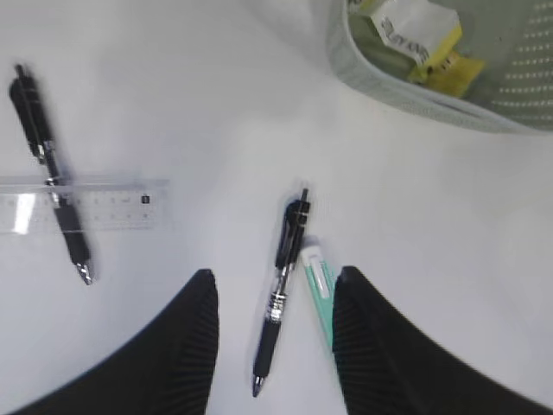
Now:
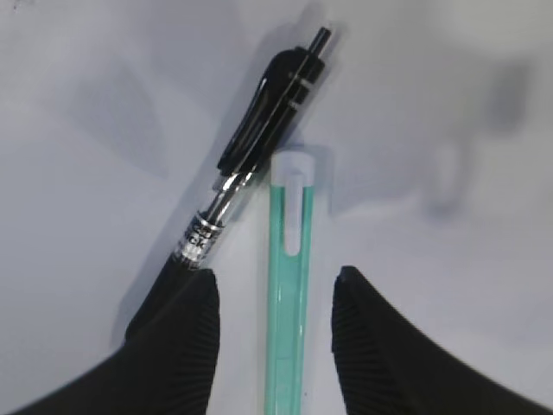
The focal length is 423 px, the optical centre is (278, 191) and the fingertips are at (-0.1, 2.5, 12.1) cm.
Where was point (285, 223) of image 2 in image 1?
[317, 283]
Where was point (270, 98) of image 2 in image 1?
[290, 225]
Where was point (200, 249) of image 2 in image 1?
[279, 310]
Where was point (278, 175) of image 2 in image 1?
[306, 260]
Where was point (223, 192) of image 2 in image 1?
[282, 277]
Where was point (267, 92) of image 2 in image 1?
[288, 223]
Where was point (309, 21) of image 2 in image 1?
[297, 186]
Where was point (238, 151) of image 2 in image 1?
[282, 255]
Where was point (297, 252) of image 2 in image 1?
[328, 296]
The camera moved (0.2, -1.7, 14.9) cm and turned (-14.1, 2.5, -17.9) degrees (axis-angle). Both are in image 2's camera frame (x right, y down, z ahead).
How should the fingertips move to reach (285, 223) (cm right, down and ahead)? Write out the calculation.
Match in image 1: (317, 283)
Lens distortion: small
Without the rotation = (317, 283) rotated by (14.1, -2.5, 17.9) degrees = (285, 183)
Disparity in y = 183 - 223 = -40 px
Pixels from centre = 183 - 191 = -8 px
Depth = (focal length × move down - pixels from centre × move ahead) / disparity = (423 × (-1.7) - (-8) × 14.9) / (-40) = (-719.1 - (-119.2)) / (-40) = -599.9 / (-40) = 15.0 cm
Right of the camera = (x - centre x) × depth / focal length = (285 - 278) × 15.0 / 423 = 0.2 cm
Down from the camera = (y - centre y) × depth / focal length = (223 - 191) × 15.0 / 423 = 1.1 cm
Offset = (right, down, depth) - fingertips = (0.2, 1.1, 15.0) - (-0.1, 2.5, 12.1) = (0.3, -1.4, 2.9) cm
Would closing now pinch that exact spot? no
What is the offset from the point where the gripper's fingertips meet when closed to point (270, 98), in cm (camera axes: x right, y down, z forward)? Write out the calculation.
Match in image 1: (290, 225)
Lens distortion: small
Without the rotation = (290, 225) rotated by (14.1, -2.5, 17.9) degrees = (277, 121)
Disparity in y = 121 - 98 = 23 px
Pixels from centre = 121 - 191 = -70 px
Depth = (focal length × move down - pixels from centre × move ahead) / disparity = (423 × (-1.7) - (-70) × 14.9) / 23 = (-719.1 - (-1043)) / 23 = 323.9 / 23 = 14.1 cm
Right of the camera = (x - centre x) × depth / focal length = (270 - 278) × 14.1 / 423 = -0.3 cm
Down from the camera = (y - centre y) × depth / focal length = (98 - 191) × 14.1 / 423 = -3.1 cm
Offset = (right, down, depth) - fingertips = (-0.3, -3.1, 14.1) - (-0.1, 2.5, 12.1) = (-0.2, -5.6, 2.0) cm
Would closing now pinch that exact spot? no
